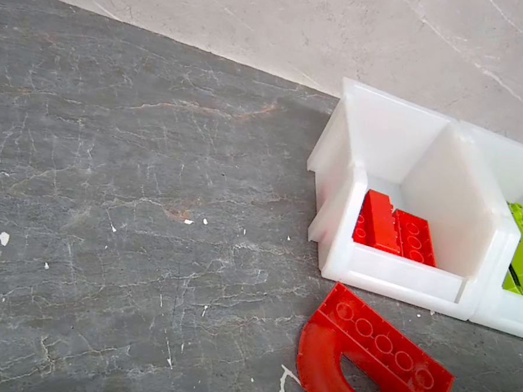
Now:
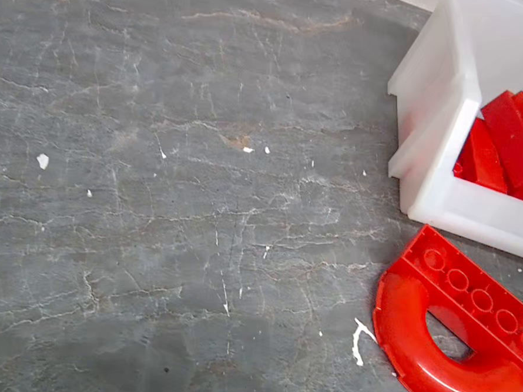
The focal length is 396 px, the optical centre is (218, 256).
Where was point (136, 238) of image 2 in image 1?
[89, 304]
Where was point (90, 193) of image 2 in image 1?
[47, 265]
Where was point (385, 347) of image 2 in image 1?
[306, 388]
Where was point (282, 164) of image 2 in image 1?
[218, 233]
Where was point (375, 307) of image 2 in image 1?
[298, 354]
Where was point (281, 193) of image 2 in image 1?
[217, 258]
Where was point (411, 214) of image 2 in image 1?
[324, 273]
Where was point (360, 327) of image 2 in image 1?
[286, 372]
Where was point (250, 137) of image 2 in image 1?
[190, 210]
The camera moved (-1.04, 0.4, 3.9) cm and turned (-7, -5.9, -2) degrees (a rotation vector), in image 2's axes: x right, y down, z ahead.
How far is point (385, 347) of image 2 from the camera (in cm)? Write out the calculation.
In image 1: (306, 388)
Lens distortion: small, but non-square pixels can throw off triangulation
Depth by eye ≈ 21.7 cm
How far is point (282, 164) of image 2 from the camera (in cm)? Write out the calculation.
In image 1: (218, 233)
Lens distortion: small, but non-square pixels can throw off triangulation
Depth by eye ≈ 27.1 cm
